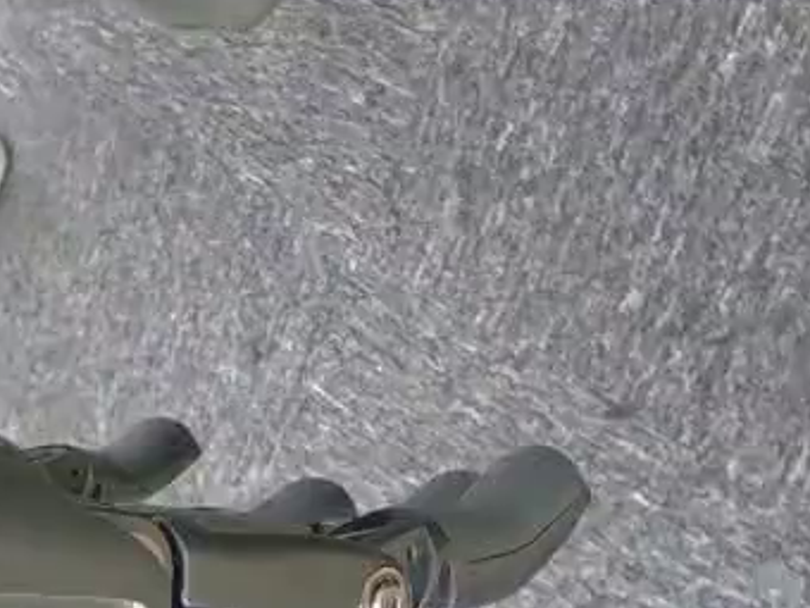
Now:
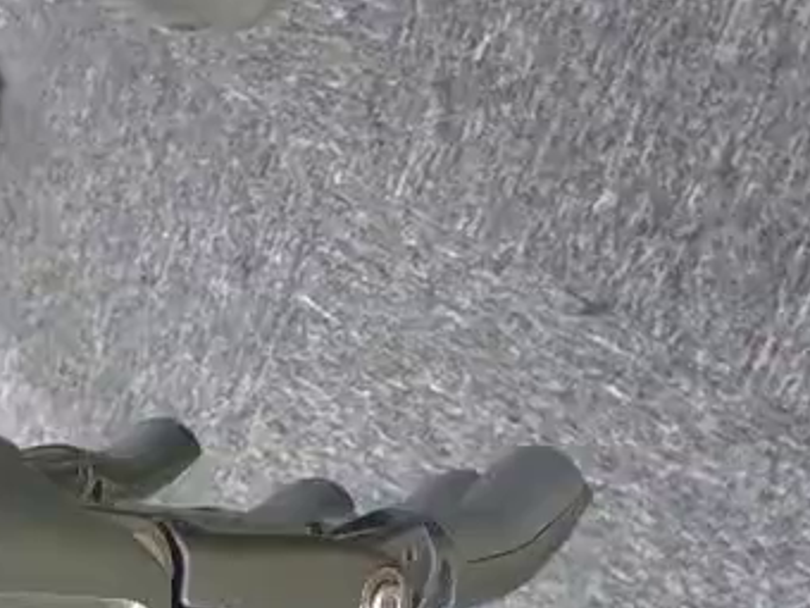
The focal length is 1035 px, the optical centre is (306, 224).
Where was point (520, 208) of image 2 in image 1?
[542, 304]
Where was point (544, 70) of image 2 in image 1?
[569, 164]
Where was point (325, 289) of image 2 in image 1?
[337, 379]
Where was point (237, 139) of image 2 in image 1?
[249, 221]
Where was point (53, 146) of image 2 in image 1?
[60, 220]
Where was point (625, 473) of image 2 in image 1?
[651, 585]
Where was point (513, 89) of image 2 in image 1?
[536, 181]
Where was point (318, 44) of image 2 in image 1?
[335, 127]
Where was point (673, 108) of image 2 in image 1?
[703, 207]
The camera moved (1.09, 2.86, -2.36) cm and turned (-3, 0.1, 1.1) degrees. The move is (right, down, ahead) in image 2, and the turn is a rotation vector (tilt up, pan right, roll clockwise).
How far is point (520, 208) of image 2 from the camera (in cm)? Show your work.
In image 1: (542, 304)
Lens distortion: small
With the camera's turn undone = (542, 304) rotated by (3, -0.1, -1.1) degrees = (540, 245)
Parallax in y = 245 - 208 = 37 px
Pixels from centre = 245 - 224 = 21 px
Depth = (focal length × move down - pixels from centre × move ahead) / parallax = (1035 × 2.86 - 21 × (-2.36)) / 37 = (2960.1 - (-49.56)) / 37 = 3009.66 / 37 = 81.3 cm
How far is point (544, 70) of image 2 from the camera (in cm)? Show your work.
In image 1: (569, 164)
Lens distortion: small
With the camera's turn undone = (569, 164) rotated by (3, -0.1, -1.1) degrees = (567, 104)
Parallax in y = 104 - 70 = 34 px
Pixels from centre = 104 - 224 = -120 px
Depth = (focal length × move down - pixels from centre × move ahead) / parallax = (1035 × 2.86 - (-120) × (-2.36)) / 34 = (2960.1 - 283.2) / 34 = 2676.9 / 34 = 78.7 cm
